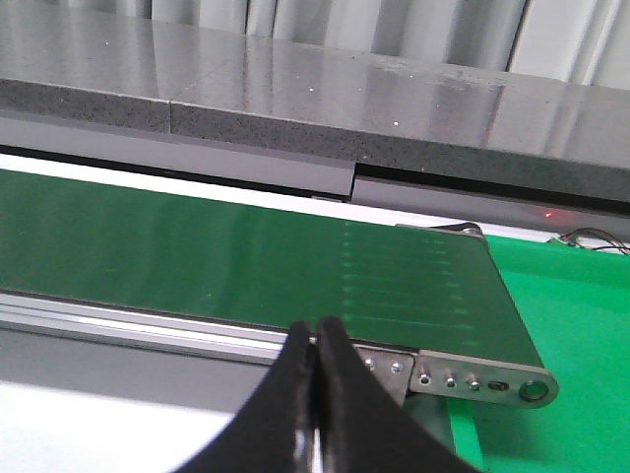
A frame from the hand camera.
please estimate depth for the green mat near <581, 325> 17.2 inches
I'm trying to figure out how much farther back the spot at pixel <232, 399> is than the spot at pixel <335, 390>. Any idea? 9.3 inches
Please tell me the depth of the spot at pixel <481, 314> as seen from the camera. 12.4 inches
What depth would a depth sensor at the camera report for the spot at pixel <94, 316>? 11.0 inches
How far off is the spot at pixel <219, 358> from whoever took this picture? 12.2 inches
